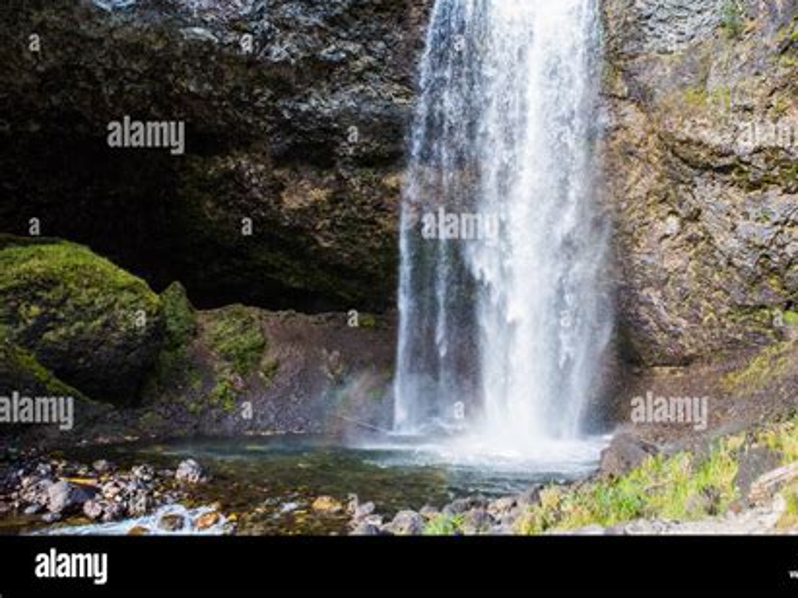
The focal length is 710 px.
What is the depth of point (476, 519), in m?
7.350
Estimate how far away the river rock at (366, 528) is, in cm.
757.0
